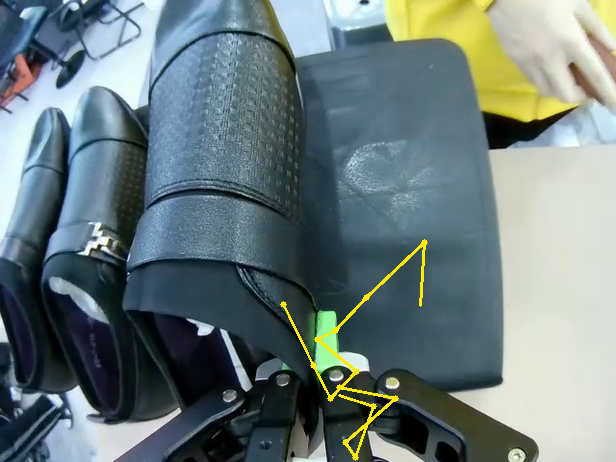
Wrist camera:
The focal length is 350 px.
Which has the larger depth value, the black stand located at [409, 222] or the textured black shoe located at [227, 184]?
the black stand
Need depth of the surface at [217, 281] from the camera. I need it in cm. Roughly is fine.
about 10 cm
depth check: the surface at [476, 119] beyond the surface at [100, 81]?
no
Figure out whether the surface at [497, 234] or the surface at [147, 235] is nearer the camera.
the surface at [147, 235]
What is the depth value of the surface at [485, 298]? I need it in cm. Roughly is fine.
about 21 cm
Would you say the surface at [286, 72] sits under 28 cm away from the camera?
yes
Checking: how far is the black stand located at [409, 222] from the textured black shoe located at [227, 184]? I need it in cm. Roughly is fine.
about 15 cm
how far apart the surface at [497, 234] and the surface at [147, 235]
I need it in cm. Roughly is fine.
about 21 cm
